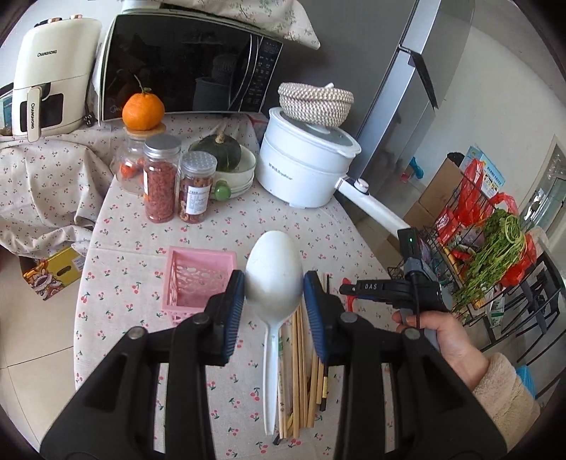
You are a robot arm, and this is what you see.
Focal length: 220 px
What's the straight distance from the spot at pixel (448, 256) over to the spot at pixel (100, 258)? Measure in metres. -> 0.729
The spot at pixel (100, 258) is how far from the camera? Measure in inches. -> 10.1
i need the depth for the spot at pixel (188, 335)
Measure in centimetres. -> 6.7
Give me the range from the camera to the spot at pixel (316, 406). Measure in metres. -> 0.201
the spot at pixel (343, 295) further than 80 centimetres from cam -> no
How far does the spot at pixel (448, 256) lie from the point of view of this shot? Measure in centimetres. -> 41.5
